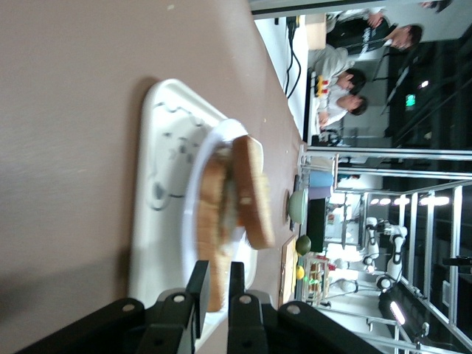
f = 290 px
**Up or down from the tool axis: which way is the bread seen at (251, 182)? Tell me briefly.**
It's up.

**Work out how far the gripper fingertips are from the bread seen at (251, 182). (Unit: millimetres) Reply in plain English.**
Distance from the fingertips to the bread seen at (251, 182): 107 mm.

